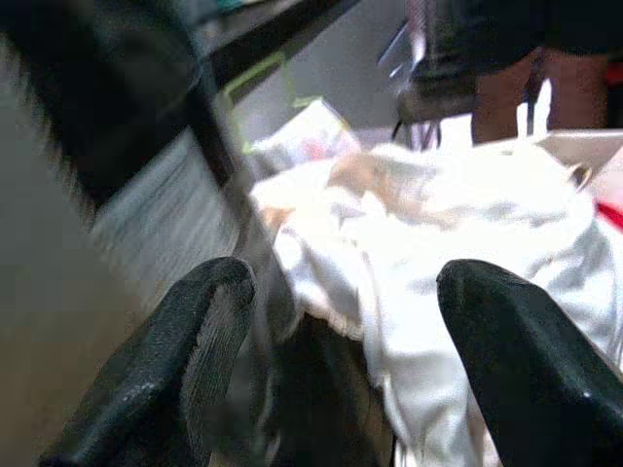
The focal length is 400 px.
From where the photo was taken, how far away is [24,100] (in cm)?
8.3

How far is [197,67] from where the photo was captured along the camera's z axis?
0.169 metres

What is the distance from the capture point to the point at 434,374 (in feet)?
0.724

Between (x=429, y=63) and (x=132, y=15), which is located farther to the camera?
(x=429, y=63)

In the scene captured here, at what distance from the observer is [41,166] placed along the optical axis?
8.5 centimetres

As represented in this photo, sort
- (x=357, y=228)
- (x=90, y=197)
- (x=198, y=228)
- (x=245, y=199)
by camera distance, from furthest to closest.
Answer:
(x=357, y=228) → (x=245, y=199) → (x=198, y=228) → (x=90, y=197)

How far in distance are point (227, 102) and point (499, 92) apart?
806 mm

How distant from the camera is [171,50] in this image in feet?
0.500

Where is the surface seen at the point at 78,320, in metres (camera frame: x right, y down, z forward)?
(-0.056, 0.020, 0.090)

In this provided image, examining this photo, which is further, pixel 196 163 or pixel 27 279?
pixel 196 163

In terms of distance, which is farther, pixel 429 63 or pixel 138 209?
pixel 429 63

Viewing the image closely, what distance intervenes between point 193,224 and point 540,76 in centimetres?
116.1

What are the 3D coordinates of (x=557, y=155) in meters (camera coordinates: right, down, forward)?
(0.299, -0.098, 0.490)

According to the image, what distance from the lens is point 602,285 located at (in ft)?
0.797

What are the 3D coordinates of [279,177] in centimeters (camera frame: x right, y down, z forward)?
(-3.3, -4.8, 33.5)

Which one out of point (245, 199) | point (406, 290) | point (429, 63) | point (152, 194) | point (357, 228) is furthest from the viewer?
point (429, 63)

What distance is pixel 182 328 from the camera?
6.5 centimetres

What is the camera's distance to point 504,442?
7.3 cm

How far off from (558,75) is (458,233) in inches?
38.19

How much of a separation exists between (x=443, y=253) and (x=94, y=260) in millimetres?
203

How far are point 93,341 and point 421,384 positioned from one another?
184 millimetres

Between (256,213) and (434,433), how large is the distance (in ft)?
0.522

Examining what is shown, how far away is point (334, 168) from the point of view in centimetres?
30.9
